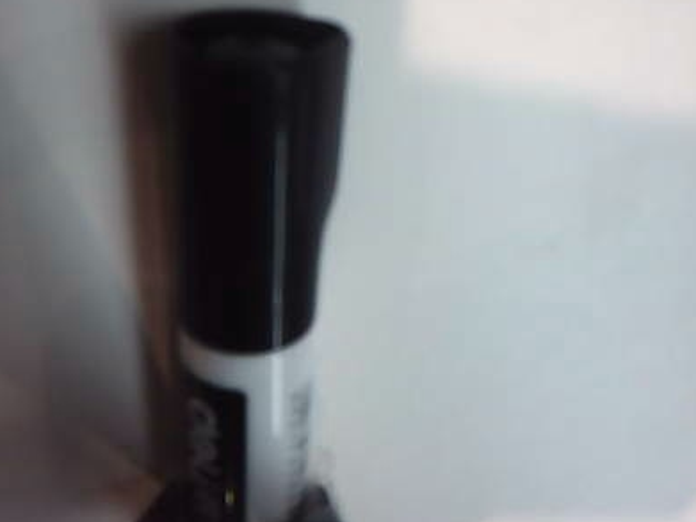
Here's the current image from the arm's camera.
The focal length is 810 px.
Is the black cap at 262,73 too far for the gripper's fingertips, given they can travel 3 cm at most?
A) Yes
B) No
=> A
where is the black cap at 262,73 relative to the black label at 214,410 in camera left/right, up/down, forward/back terms?
A) 0.6 cm to the right, 3.3 cm down, 1.6 cm back
B) 0.6 cm to the right, 3.3 cm up, 1.6 cm back
=> B
